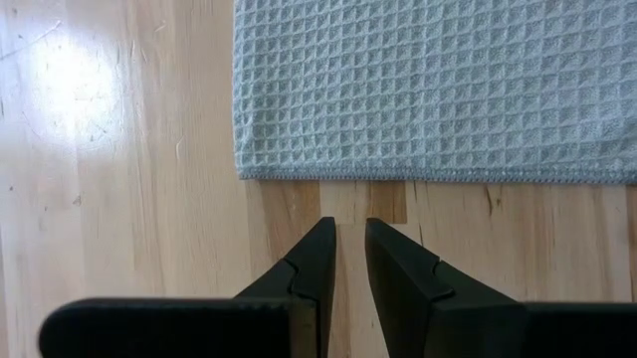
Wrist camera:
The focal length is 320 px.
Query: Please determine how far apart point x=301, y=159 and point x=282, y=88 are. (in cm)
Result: approximately 4.1 cm
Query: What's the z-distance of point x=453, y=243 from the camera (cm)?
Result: approximately 16.3 cm
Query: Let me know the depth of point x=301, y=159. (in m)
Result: approximately 0.175 m
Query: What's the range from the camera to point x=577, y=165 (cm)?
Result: approximately 14.0 cm
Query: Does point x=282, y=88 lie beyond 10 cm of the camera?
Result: yes
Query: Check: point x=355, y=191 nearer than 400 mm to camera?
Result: yes
